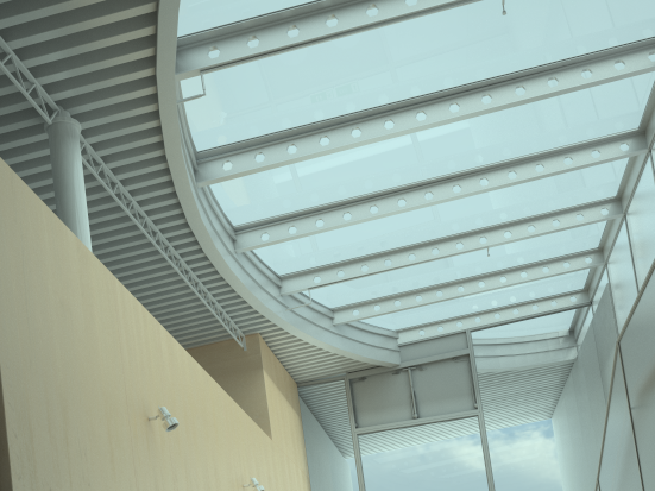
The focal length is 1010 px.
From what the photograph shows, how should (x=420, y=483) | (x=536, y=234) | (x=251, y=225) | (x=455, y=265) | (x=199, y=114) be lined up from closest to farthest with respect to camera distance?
(x=199, y=114)
(x=251, y=225)
(x=536, y=234)
(x=455, y=265)
(x=420, y=483)

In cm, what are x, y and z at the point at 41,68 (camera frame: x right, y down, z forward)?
(-190, -110, 748)

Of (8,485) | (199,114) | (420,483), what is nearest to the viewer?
(8,485)

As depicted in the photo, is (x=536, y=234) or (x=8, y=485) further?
(x=536, y=234)

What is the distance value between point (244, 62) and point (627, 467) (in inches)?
170

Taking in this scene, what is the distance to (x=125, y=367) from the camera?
24.0ft

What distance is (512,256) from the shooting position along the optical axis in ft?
46.1

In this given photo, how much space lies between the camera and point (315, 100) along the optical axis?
9.46 metres

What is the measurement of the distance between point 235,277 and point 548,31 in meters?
4.07

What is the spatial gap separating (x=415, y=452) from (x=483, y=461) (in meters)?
1.06

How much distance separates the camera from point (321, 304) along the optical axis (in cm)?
1435

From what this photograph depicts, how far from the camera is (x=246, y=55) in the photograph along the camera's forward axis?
8241 mm

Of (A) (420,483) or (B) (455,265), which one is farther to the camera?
(A) (420,483)

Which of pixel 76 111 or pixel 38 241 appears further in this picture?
pixel 76 111

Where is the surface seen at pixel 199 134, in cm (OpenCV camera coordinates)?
(-111, -90, 958)

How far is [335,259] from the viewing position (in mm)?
12928

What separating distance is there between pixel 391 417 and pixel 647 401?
11.1 metres

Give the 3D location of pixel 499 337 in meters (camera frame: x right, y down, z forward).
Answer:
(2.68, 1.37, 15.97)

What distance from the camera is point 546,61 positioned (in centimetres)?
965

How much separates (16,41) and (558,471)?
10.6m

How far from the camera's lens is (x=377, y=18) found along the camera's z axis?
27.0ft

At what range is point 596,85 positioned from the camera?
31.9ft

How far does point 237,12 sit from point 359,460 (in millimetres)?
8860
